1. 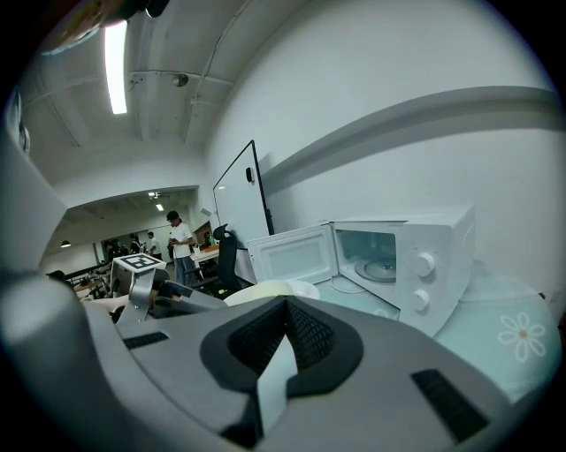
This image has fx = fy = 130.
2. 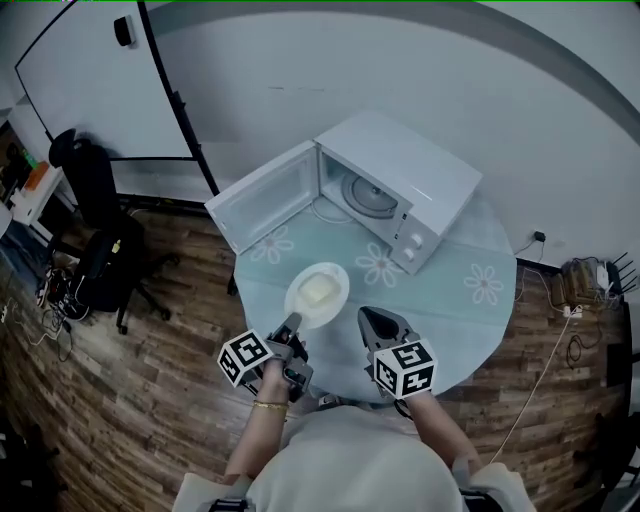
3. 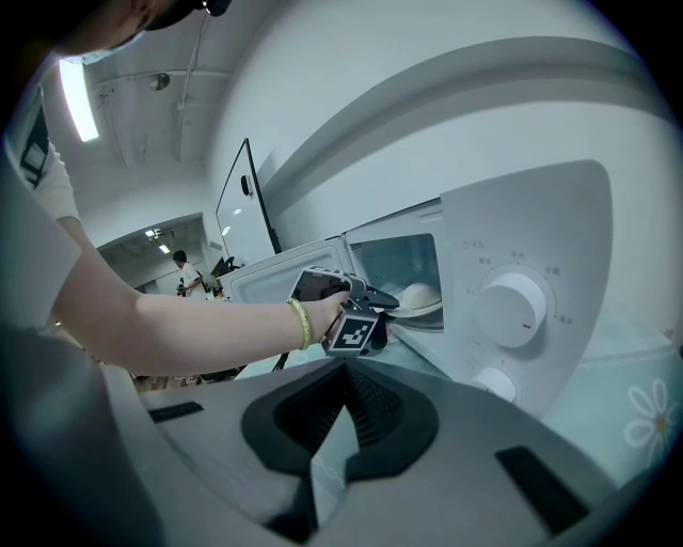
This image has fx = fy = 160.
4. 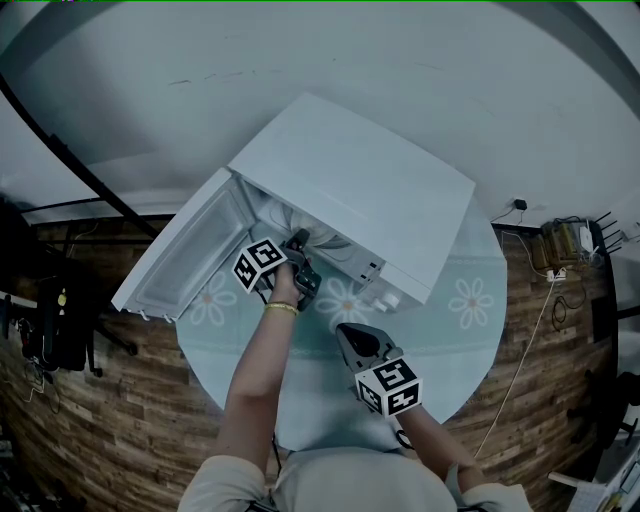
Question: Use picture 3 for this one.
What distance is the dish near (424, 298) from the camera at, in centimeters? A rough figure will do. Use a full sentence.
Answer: Looking through the camera, the dish near (424, 298) is about 31 cm away.

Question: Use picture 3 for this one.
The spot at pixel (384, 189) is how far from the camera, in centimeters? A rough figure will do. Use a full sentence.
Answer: The spot at pixel (384, 189) appears at a camera distance of 64 cm.

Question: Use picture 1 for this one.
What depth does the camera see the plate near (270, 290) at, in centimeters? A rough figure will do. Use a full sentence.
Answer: The range from the camera to the plate near (270, 290) is 20 cm.

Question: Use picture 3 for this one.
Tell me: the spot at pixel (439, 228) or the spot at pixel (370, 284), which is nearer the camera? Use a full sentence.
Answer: Of the spot at pixel (439, 228) and the spot at pixel (370, 284), the camera is closer to the spot at pixel (439, 228).

